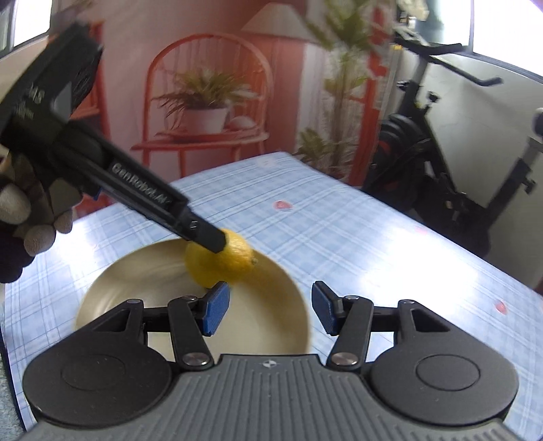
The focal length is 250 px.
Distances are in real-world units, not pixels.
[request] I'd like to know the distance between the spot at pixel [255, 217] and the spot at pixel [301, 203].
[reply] 8.2 cm
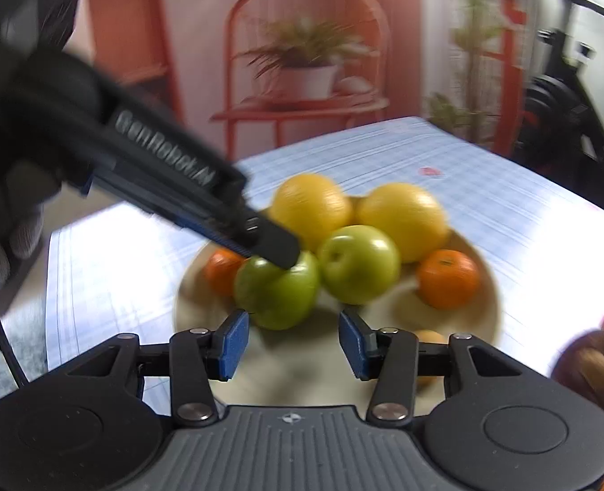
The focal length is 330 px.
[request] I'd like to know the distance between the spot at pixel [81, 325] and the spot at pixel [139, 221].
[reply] 13.1 cm
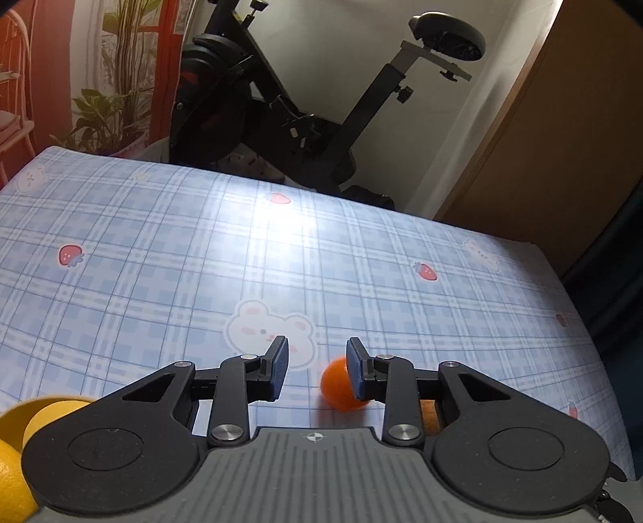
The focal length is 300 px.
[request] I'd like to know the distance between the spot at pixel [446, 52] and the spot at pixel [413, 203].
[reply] 58.4 cm
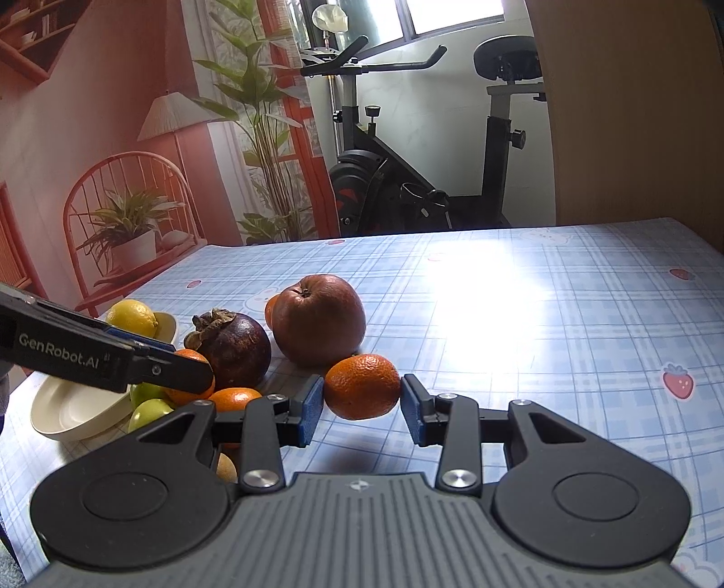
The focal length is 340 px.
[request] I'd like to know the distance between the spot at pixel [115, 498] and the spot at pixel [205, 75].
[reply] 113.2 cm
